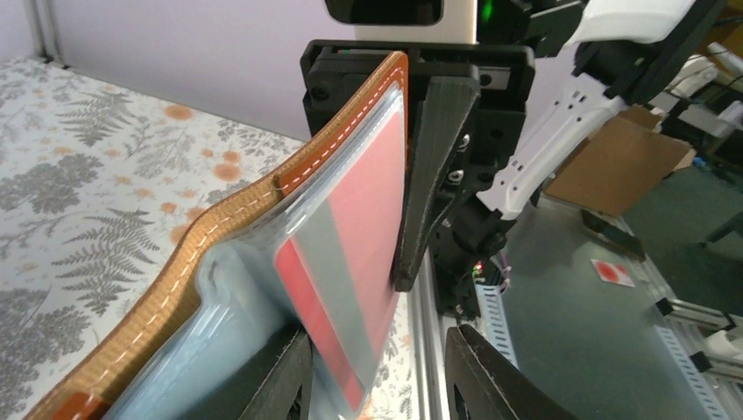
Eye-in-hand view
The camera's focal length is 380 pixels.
Input: Should the robot move its gripper left or right to get away from the card holder at (176, 310)?
Output: right
Input: What's the sideways direction that gets the gripper in line with the leather at (102, 376)?
Output: left
Input: To decrease the distance from the card holder at (176, 310), which vertical direction in the image should the gripper take?
Output: up
